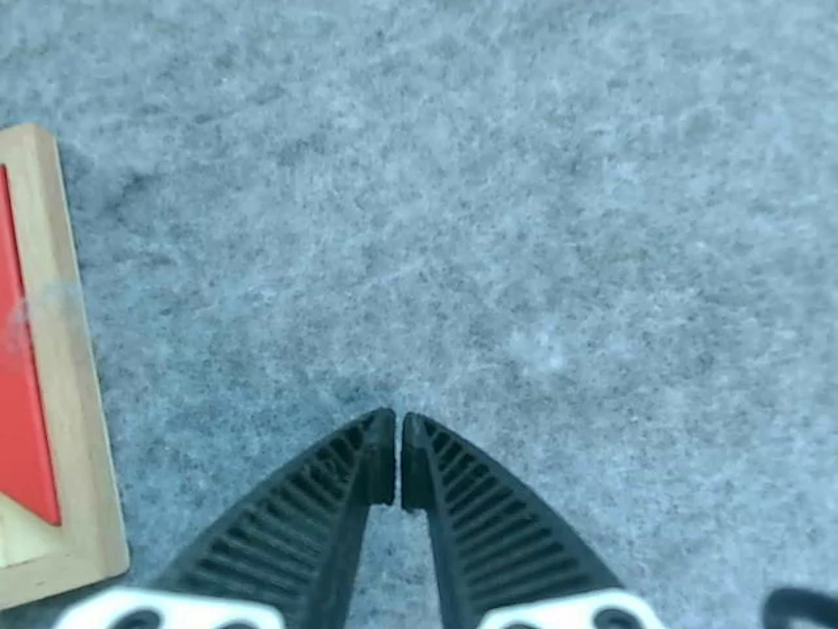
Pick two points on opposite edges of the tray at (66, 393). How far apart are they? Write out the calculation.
True span ≈ 10.3 cm
Edges: (64, 190), (64, 591)
Span in pixels = 591 - 190 = 401 px
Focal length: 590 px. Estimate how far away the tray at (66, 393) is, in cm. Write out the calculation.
Depth = focal length * true span / span in pixels = 590 * 10.3 / 401 = 15.2 cm
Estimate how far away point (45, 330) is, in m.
0.146
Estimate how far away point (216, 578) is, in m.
0.080
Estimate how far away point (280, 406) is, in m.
0.143
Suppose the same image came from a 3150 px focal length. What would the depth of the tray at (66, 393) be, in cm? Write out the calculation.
Depth = focal length * true span / span in pixels = 3150 * 10.3 / 401 = 80.9 cm
